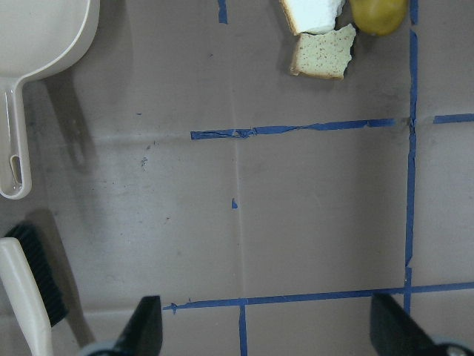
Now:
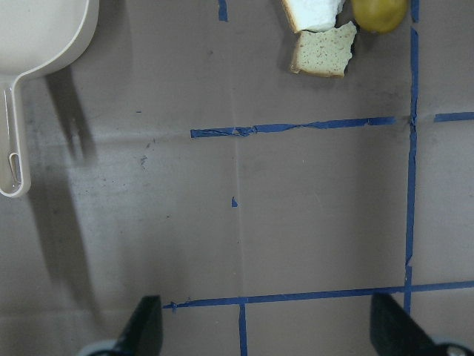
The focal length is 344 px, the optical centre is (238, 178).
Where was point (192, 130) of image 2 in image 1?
[192, 132]
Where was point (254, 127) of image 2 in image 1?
[254, 129]
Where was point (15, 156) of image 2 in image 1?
[16, 158]
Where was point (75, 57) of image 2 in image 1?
[76, 59]
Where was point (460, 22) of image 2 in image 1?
[459, 24]
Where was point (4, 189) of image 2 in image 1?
[5, 191]
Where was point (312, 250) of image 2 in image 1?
[312, 251]
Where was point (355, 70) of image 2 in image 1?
[354, 72]
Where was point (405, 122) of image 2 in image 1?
[404, 124]
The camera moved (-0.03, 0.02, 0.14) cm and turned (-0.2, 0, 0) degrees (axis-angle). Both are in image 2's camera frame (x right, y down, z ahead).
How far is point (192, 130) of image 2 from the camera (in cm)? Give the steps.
Match in image 1: (192, 132)
Lens distortion: small
Corrected for the turn = (192, 132) rotated by (0.2, 0, 0) degrees = (192, 131)
Shift in y = 131 - 130 = 1 px, too small to triangulate
Estimated depth ≈ 44.8 cm
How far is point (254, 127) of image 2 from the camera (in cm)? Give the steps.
Match in image 1: (254, 129)
Lens distortion: small
Corrected for the turn = (254, 129) rotated by (0.2, 0, 0) degrees = (254, 128)
Shift in y = 128 - 127 = 1 px, too small to triangulate
Estimated depth ≈ 44.9 cm
